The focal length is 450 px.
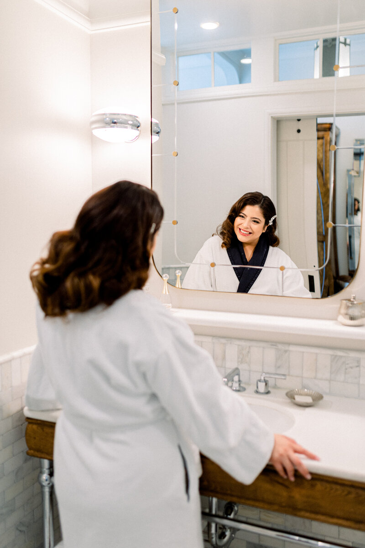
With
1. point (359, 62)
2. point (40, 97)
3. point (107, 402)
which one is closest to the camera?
point (107, 402)

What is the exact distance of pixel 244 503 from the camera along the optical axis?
47.2 inches

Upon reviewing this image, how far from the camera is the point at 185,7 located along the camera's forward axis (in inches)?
63.9

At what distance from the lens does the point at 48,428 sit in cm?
141

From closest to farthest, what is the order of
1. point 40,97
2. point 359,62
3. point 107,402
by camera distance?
point 107,402
point 359,62
point 40,97

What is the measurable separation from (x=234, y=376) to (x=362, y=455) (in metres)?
0.51

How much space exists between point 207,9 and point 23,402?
1.53 m

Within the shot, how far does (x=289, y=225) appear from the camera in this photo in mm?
1519

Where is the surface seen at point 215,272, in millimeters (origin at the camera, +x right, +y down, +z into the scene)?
(124, -6, 1689)

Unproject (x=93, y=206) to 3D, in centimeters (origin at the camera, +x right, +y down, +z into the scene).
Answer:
(-18, -14, 91)

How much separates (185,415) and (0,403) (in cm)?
83

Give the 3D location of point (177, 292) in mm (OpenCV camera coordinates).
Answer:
(-21, 73, 1791)

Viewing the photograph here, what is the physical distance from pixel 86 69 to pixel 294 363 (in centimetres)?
144

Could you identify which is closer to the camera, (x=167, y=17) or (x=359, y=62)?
(x=359, y=62)

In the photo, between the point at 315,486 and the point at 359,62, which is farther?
the point at 359,62

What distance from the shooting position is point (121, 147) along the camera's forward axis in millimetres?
1866

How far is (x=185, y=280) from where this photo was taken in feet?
5.75

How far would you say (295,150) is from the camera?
1.48 metres

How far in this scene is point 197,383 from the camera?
945 millimetres

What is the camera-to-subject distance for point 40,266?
0.96 m

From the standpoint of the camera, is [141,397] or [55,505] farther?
[55,505]

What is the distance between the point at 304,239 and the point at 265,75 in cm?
57

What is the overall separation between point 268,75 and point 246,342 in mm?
926
